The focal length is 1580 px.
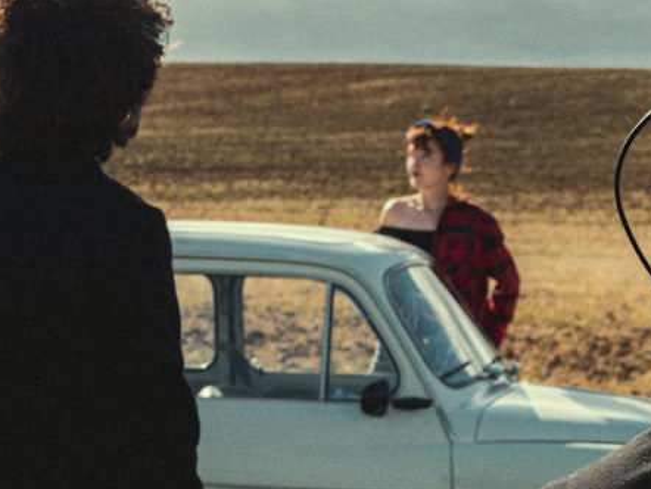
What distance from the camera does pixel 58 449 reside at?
2911 millimetres

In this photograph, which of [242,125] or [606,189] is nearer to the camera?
[606,189]

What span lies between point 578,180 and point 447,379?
3920 centimetres

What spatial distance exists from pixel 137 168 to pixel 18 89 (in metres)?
44.3

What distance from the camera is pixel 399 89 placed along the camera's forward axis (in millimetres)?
62739

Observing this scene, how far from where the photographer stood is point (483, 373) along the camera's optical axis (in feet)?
20.5

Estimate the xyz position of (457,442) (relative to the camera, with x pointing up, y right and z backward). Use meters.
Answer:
(-0.73, 0.49, -5.81)

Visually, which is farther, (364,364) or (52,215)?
(364,364)

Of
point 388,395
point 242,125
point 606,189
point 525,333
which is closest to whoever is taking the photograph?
point 388,395

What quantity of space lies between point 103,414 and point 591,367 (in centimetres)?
1466

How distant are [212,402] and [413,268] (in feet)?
3.31

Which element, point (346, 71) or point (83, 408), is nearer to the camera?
point (83, 408)

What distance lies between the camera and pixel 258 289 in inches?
239

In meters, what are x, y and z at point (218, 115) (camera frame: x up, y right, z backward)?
(4.68, -3.86, -58.58)

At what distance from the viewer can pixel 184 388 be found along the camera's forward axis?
2.97 meters

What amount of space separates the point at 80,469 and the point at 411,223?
14.8 ft

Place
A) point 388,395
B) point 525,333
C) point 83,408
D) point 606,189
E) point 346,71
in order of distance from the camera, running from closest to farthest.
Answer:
point 83,408
point 388,395
point 525,333
point 606,189
point 346,71

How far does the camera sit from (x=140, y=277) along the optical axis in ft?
9.63

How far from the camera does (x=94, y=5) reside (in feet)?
10.3

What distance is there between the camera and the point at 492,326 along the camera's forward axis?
23.2 feet

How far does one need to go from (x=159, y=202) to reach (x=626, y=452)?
39508 mm

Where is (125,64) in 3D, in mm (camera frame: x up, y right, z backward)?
(351, -387, -3162)

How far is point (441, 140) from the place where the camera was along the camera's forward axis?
24.2ft
